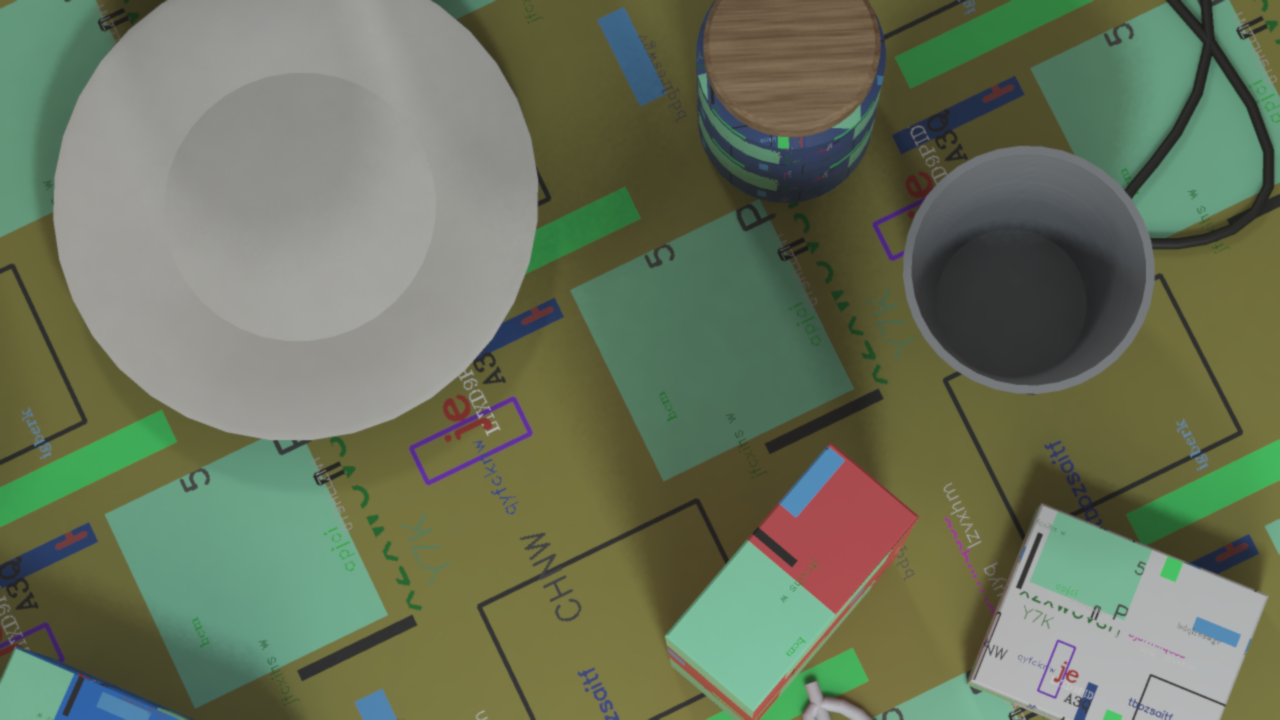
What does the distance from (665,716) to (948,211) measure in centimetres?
21.6

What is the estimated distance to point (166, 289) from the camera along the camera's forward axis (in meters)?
1.41

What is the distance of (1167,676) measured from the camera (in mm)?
1358

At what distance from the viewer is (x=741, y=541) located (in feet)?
4.58

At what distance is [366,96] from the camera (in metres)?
1.42

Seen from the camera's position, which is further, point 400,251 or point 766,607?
point 400,251

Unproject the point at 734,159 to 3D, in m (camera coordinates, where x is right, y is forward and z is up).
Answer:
(0.034, 1.354, 0.073)

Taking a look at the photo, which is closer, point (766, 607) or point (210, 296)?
point (766, 607)

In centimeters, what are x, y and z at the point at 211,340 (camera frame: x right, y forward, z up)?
(-16.2, 140.2, 0.7)

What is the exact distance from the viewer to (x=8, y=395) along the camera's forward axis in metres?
1.41

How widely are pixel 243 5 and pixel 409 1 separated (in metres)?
0.06

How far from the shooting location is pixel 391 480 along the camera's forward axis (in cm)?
140.1

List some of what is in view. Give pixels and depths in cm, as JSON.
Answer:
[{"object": "jar", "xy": [788, 93], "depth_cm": 128.3}, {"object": "plate", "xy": [295, 209], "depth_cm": 141.2}]

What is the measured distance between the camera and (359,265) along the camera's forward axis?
1.41 metres

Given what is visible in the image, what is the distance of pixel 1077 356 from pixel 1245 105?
12.4cm

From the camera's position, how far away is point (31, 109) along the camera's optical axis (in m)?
1.42

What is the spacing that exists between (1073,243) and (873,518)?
218 mm
